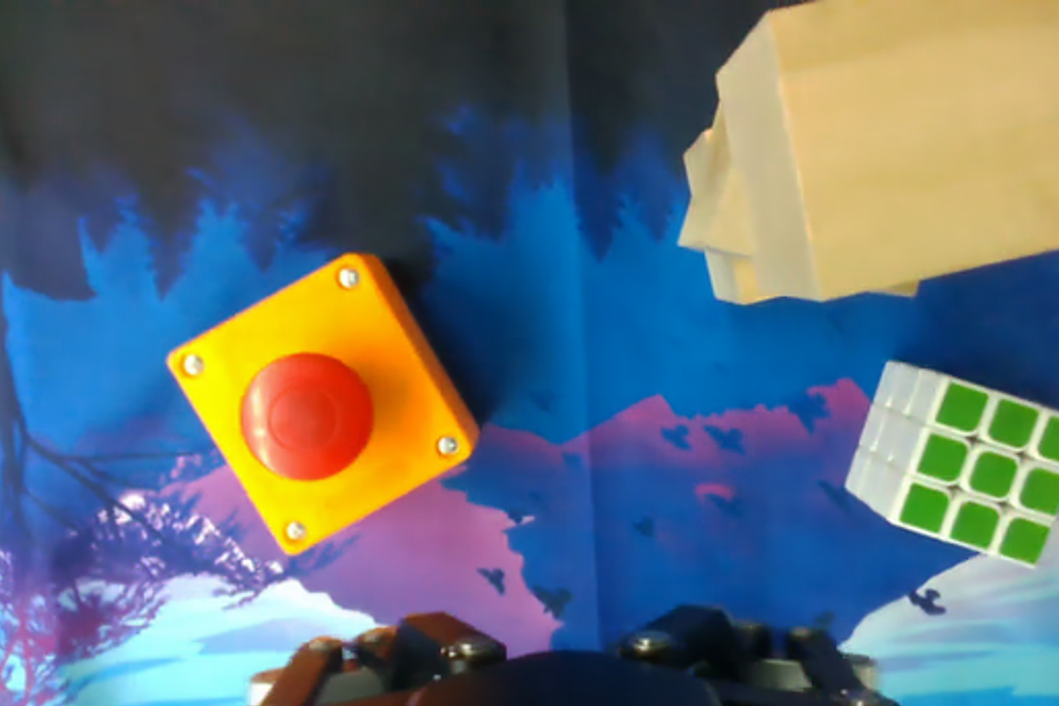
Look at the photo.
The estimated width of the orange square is 3.0 in.
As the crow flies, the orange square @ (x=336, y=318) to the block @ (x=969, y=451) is 8.6 in.
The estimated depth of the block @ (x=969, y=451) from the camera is 12.7 in.
